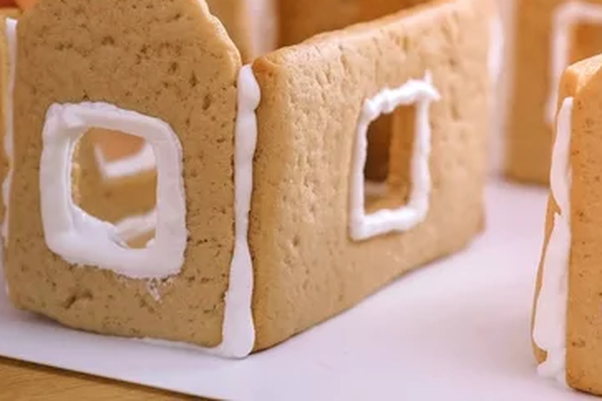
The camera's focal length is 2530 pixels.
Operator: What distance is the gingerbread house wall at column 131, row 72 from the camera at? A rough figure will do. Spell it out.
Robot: fifty-four centimetres
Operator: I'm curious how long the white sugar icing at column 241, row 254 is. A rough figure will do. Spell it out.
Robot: six centimetres
